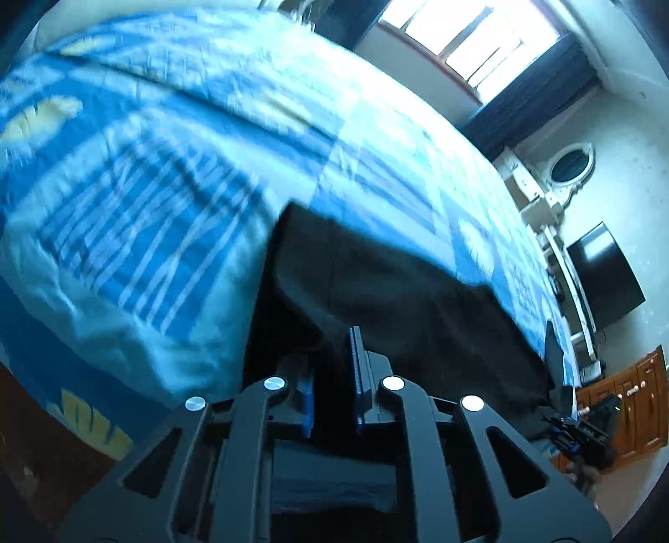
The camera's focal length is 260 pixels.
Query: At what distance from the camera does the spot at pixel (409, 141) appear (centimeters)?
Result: 53.5 centimeters.
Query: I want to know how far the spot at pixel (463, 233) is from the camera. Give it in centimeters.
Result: 41.5 centimeters.
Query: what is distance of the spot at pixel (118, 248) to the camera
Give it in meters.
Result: 0.121 meters.
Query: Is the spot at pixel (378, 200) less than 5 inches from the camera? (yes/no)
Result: No.
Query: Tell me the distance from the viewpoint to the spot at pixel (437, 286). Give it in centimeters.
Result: 25.9 centimeters.
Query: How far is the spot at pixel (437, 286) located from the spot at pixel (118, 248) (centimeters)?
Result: 28.3 centimeters.
